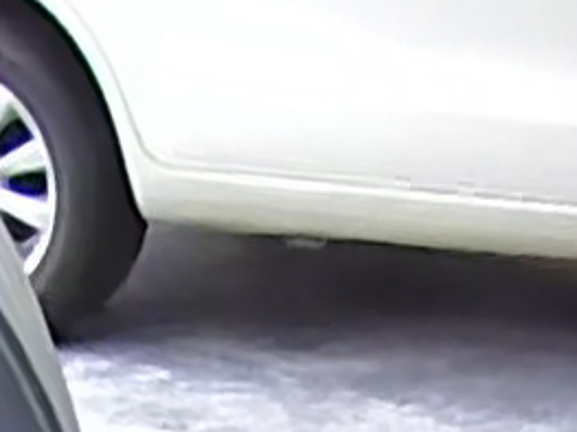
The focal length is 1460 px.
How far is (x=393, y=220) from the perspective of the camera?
238.8 cm

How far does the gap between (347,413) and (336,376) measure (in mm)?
116

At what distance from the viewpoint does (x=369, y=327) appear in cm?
241.9

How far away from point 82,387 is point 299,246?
0.46 meters

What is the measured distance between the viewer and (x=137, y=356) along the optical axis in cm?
244.8

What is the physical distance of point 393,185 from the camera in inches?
89.32

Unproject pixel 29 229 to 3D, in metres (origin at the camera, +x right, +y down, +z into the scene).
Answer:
(-0.428, 0.023, 2.453)

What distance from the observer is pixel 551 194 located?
92.30 inches

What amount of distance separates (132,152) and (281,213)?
0.28 m

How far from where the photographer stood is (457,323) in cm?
242.3

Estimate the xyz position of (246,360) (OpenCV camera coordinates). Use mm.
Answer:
(-69, 240, 2418)

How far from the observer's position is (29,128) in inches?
96.43

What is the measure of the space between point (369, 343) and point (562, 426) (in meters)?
0.39

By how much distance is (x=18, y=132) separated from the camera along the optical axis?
2464 millimetres

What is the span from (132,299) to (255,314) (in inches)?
9.68

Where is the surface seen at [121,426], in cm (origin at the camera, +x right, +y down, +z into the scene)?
(-24.2, 30.6, 212.5)

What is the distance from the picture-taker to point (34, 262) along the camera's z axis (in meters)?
2.44
